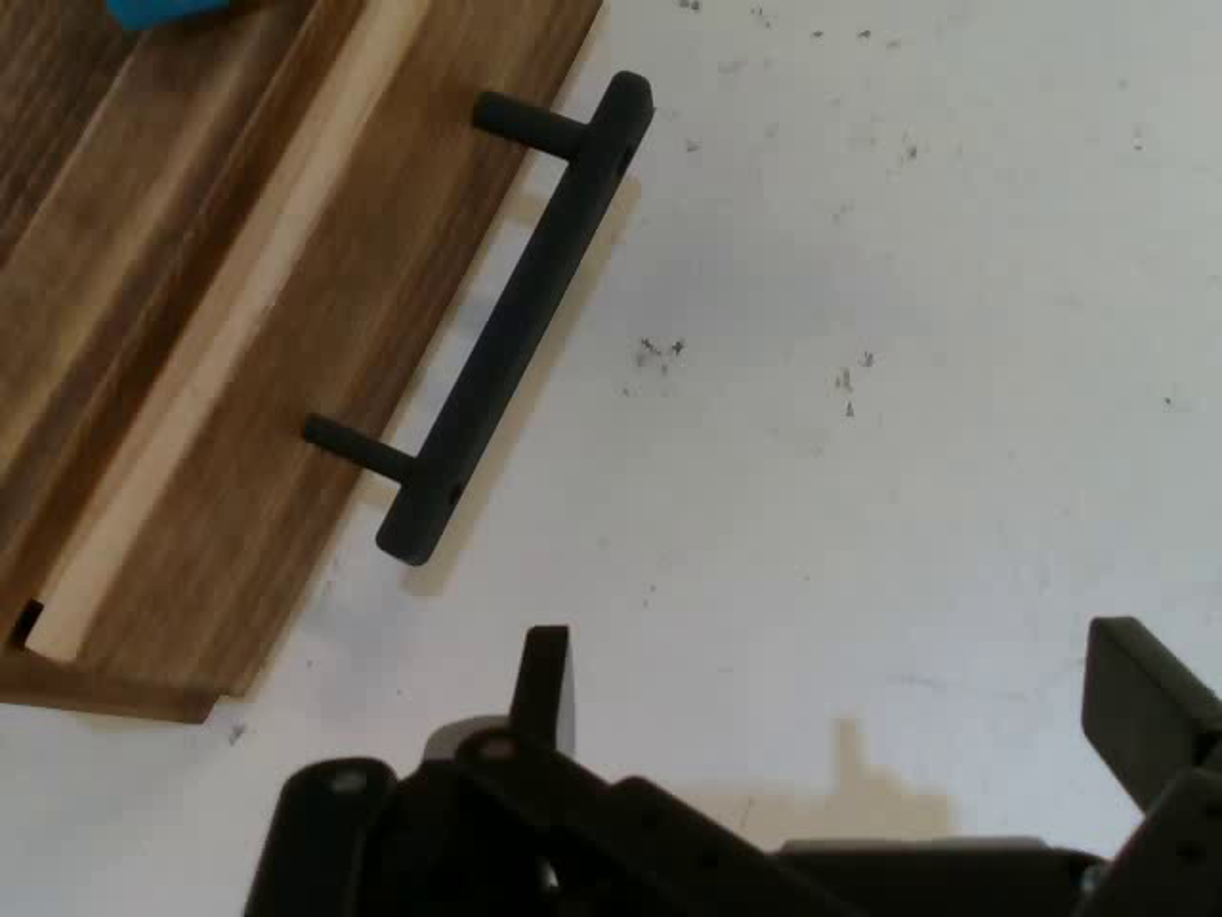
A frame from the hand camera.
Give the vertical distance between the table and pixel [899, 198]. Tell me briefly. Measured up from the table, pixel [899, 198] is at 0.0 inches.
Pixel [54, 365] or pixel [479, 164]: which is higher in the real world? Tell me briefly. Of pixel [54, 365] and pixel [479, 164], pixel [54, 365] is higher.
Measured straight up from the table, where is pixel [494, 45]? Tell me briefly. Measured up from the table, pixel [494, 45] is at 2.9 inches.
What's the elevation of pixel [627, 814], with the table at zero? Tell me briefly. Measured up from the table, pixel [627, 814] is at 11.4 inches.
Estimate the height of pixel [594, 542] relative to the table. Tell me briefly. Measured up from the table, pixel [594, 542] is at 0.0 inches.
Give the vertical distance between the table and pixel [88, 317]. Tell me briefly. Relative to the table, the height of pixel [88, 317] is 5.4 inches.
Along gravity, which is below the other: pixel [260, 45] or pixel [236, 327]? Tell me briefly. Of pixel [260, 45] and pixel [236, 327], pixel [236, 327] is lower.
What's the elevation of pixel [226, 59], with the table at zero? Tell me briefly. Measured up from the table, pixel [226, 59] is at 5.5 inches.
